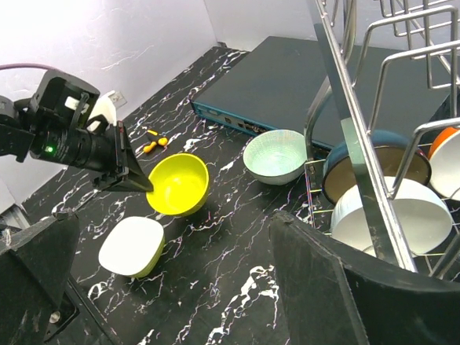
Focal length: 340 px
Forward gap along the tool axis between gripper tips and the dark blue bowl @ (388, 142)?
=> That'd be 189 mm.
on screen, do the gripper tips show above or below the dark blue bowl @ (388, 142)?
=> The gripper tips appear below the dark blue bowl @ (388, 142) in the image.
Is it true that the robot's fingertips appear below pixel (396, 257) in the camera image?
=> No.
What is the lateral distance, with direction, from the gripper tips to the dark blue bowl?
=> That's 234 mm to the right.
